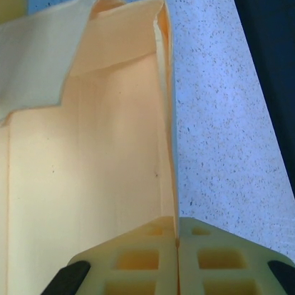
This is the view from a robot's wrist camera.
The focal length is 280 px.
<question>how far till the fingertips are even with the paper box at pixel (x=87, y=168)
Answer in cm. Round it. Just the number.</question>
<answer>5</answer>
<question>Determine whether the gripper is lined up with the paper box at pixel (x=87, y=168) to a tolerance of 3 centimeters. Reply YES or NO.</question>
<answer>NO.</answer>
